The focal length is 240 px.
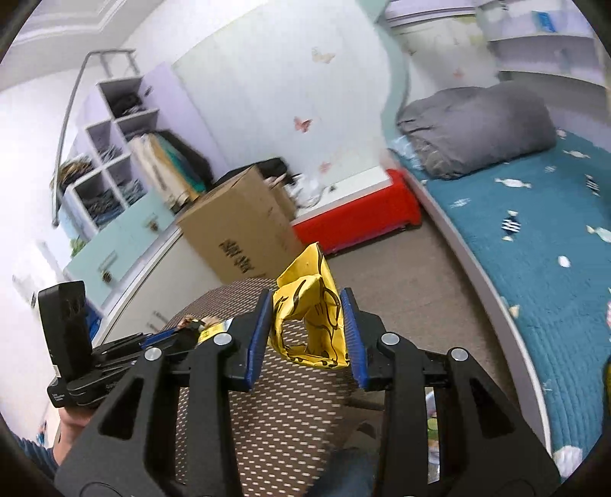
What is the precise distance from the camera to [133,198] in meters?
1.060

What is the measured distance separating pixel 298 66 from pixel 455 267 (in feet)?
5.066

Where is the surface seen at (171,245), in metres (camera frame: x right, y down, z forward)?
(-0.718, 0.055, 1.097)

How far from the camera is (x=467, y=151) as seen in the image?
82.8 centimetres

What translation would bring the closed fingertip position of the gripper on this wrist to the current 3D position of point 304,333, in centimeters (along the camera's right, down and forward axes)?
(-0.5, 11.0, 20.0)

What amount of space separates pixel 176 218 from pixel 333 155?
1132 mm

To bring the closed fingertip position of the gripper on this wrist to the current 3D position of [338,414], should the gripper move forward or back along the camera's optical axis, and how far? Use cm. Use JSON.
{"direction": "forward", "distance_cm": 7.9}

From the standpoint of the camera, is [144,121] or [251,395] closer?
[251,395]

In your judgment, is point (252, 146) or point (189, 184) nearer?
point (189, 184)

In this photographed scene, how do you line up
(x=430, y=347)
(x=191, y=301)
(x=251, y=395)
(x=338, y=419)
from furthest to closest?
(x=191, y=301) → (x=430, y=347) → (x=251, y=395) → (x=338, y=419)

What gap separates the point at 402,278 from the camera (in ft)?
3.957

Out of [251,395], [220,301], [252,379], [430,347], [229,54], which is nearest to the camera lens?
[252,379]

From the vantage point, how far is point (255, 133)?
1.547m

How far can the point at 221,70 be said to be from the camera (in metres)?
1.288

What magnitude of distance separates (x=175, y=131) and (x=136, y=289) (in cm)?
122.8

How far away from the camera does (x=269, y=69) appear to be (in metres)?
1.285

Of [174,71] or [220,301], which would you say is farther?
[174,71]

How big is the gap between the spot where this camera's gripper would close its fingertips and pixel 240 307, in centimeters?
37.9

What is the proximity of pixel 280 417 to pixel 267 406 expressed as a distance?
0.096 feet

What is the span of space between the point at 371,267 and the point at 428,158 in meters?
0.734

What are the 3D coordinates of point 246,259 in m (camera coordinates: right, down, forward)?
(-0.327, 0.127, 1.231)

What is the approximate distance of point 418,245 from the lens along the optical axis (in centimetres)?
133.4

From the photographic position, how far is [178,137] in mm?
1449

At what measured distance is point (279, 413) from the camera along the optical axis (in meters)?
0.232

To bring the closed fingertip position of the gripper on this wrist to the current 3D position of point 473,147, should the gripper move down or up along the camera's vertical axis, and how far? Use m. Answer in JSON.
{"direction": "up", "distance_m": 0.433}

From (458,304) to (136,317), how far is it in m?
1.428

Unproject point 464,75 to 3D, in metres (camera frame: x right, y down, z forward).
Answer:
(1.131, -1.145, 1.102)
